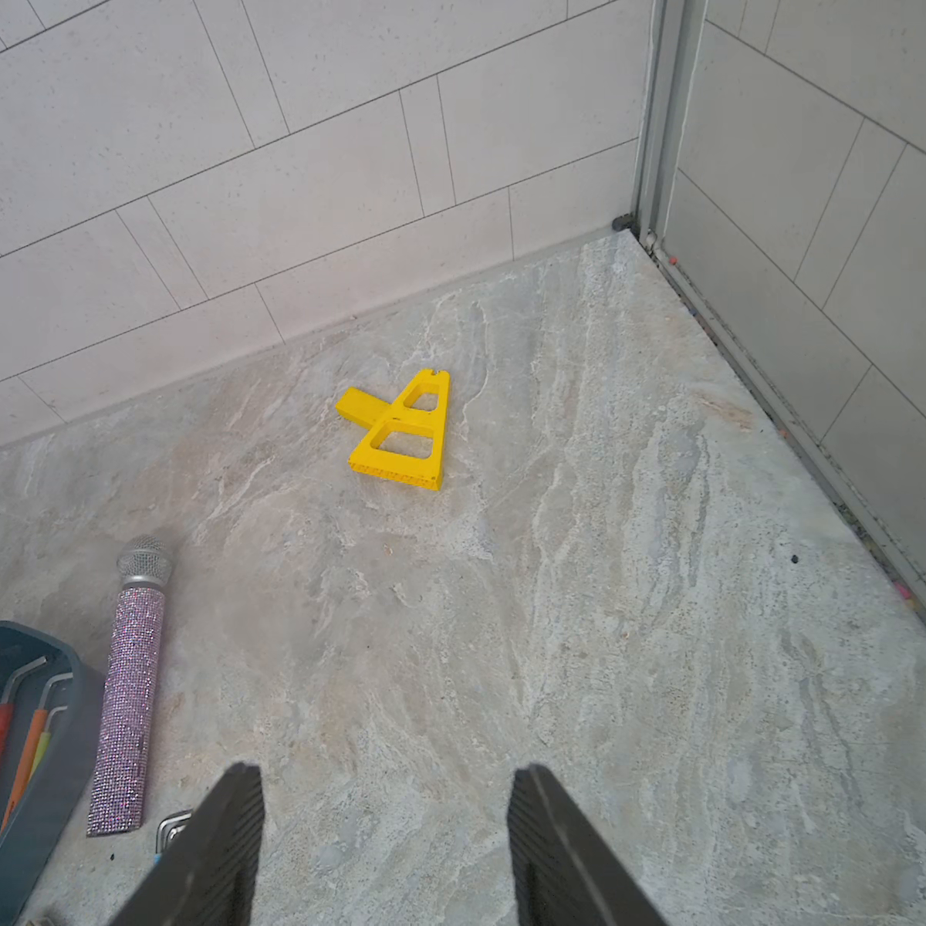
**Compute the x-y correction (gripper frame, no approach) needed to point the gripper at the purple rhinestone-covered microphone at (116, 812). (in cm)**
20.9 cm left, 29.6 cm down.

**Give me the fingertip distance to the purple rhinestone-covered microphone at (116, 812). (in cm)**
40.8 cm.

